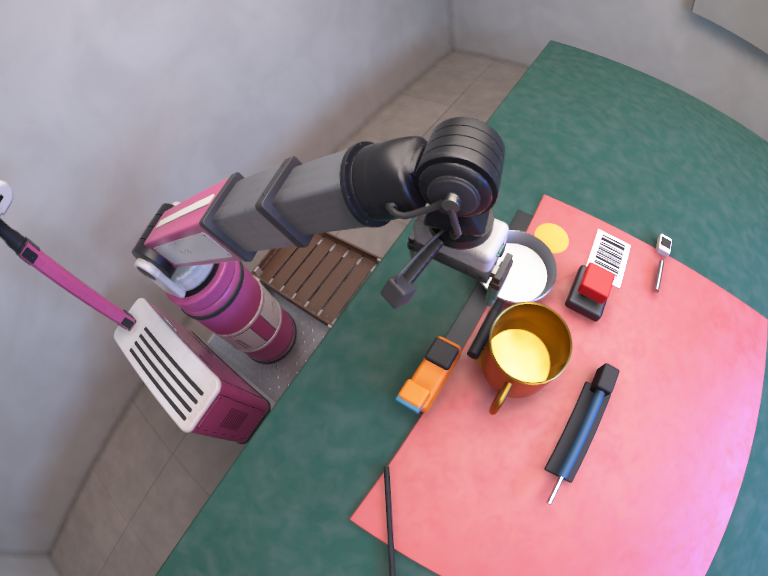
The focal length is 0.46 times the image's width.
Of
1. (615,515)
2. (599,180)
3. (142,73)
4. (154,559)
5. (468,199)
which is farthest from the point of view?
(154,559)

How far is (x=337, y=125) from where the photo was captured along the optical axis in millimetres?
2083

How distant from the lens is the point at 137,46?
87.3 centimetres

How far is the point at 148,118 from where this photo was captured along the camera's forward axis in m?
1.08

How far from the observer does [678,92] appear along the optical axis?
967 mm

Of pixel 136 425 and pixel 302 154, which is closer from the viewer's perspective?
pixel 136 425

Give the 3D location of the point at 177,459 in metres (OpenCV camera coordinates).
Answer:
(-1.004, 0.833, 1.375)

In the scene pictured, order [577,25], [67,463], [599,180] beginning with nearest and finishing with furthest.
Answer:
[599,180], [67,463], [577,25]

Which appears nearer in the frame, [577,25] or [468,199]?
[468,199]

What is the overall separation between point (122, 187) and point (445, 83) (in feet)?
7.75

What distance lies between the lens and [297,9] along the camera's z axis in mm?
1358

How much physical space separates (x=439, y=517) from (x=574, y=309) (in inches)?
18.11

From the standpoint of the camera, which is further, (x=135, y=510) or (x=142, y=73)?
(x=135, y=510)

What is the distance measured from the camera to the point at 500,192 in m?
0.81

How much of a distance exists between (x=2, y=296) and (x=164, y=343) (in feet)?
2.76

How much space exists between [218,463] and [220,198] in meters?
1.38

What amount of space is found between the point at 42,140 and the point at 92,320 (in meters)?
0.82

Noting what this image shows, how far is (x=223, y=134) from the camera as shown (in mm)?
1441

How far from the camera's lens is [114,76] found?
865mm

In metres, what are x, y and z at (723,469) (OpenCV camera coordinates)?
(0.689, 0.368, 0.409)

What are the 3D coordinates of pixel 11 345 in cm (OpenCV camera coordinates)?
(-152.8, 23.6, 85.5)

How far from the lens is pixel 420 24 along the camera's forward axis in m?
2.20

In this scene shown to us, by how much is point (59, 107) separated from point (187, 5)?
63.3cm
